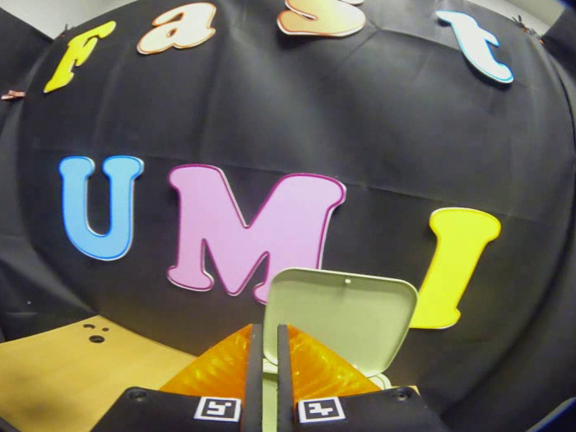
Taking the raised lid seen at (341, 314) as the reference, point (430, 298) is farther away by 13.8 cm.
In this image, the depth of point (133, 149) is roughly 48.3 cm.
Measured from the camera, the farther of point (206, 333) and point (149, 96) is point (206, 333).
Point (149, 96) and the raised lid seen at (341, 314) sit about 58.8 cm from each other.
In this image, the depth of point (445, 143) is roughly 39.0 cm.
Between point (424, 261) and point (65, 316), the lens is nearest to point (424, 261).
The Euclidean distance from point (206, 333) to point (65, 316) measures 58.3 cm.
